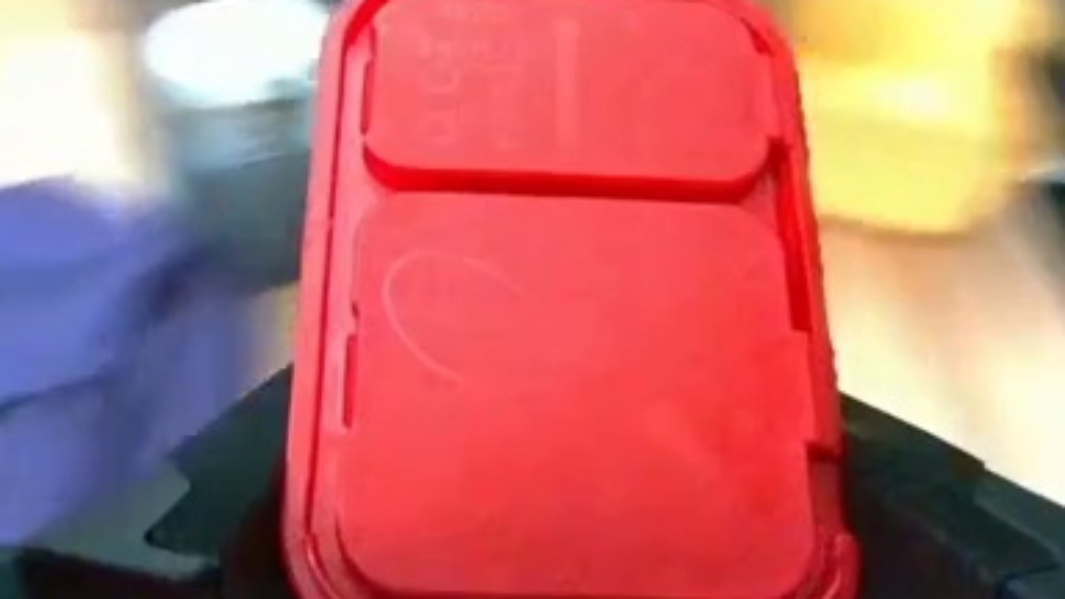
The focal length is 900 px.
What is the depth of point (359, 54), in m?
0.089
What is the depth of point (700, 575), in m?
0.069
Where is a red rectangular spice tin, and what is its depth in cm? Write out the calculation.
Pixel: (564, 320)
Edges: (298, 312), (825, 329)
Span in pixels = √((825 − 298)² + (329 − 312)²) = 527 px
Real span ≈ 4.6 cm
Depth = focal length × real span / span in pixels = 900 × 4.6 / 527 = 7.9 cm
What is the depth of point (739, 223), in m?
0.080
